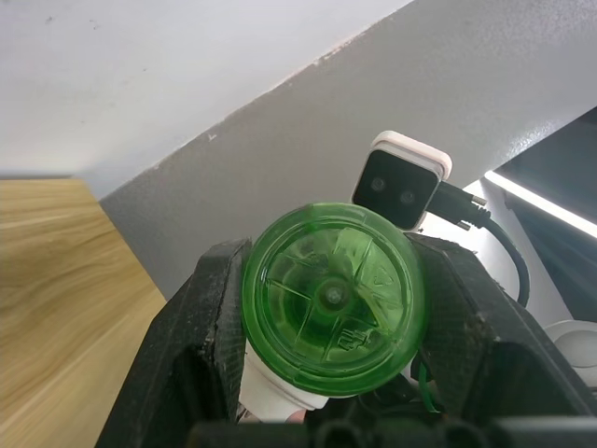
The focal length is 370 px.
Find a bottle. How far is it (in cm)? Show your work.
Position in the image: (334, 294)
Endpoints: (331, 396), (335, 204)
Size in pixels = sqrt((335 - 331)**2 + (396 - 204)**2) = 192 px
Actual size ~ 4.3 cm
Distance from the camera = focal length * actual size / size in pixels = 370 * 4.3 / 192 = 8.3 cm
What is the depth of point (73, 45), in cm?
26.2
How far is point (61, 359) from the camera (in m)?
0.32
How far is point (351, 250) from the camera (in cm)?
8.4
